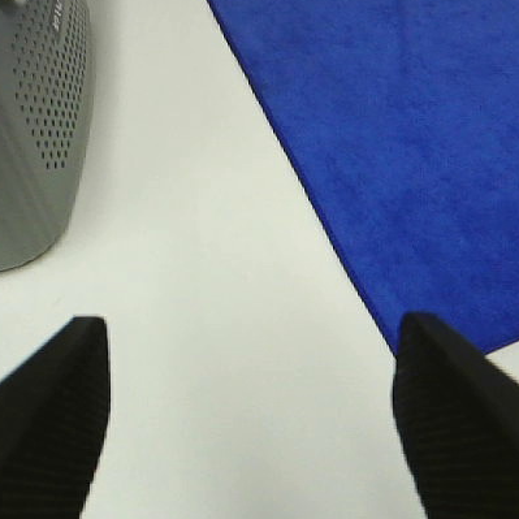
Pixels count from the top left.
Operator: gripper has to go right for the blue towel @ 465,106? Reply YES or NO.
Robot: YES.
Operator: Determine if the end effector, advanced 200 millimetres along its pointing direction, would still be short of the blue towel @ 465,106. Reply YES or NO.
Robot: YES.
